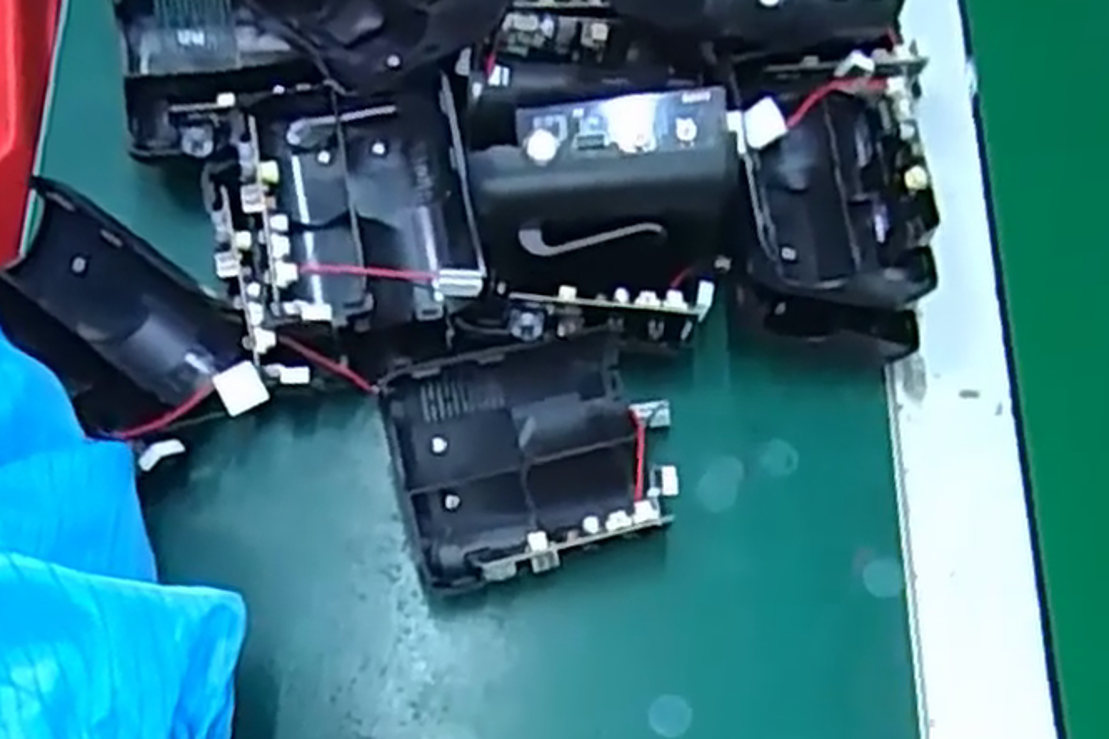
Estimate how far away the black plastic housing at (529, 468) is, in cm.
36.6
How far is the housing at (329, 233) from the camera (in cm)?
36.7
